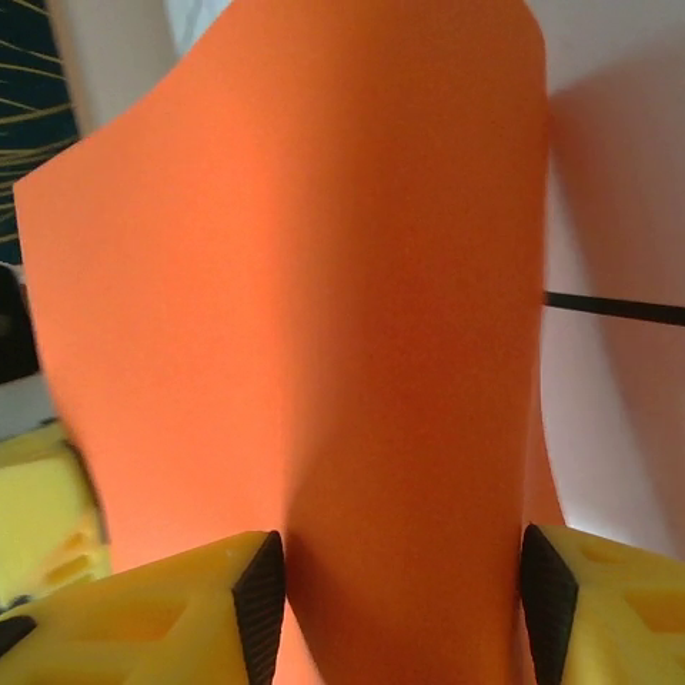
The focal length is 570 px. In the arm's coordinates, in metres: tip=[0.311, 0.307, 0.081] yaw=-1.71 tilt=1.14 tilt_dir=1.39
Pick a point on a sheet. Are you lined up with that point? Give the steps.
Sheet: pixel (320, 313)
Going straight down, the gripper lands at: (403, 556)
Error right in the image ≈ -0.014 m
Error up in the image ≈ 0.039 m
Image right, in the arm's axes = (cos(yaw), sin(yaw)) = (cos(-1.71), sin(-1.71)) = (-0.139, -0.990)
Image up, in the arm's axes = (-sin(yaw), cos(yaw)) = (0.990, -0.139)
Move = error right · image right + error up · image up = -0.014 · (-0.139, -0.990) + 0.039 · (0.990, -0.139) = (0.041, 0.008) m
New position = tip + move = (0.311, 0.307) + (0.041, 0.008) = (0.352, 0.315) m
Length of the move = √(0.041² + 0.008²) = 0.042 m
Lined up (within 0.02 m)? 0.042 ≥ 0.02, so no
